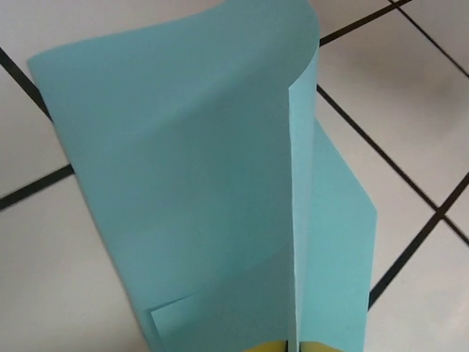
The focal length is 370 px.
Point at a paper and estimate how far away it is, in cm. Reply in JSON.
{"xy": [183, 118], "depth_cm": 13.8}
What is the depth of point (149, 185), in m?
0.124
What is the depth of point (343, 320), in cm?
12.8
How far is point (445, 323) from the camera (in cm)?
14.1
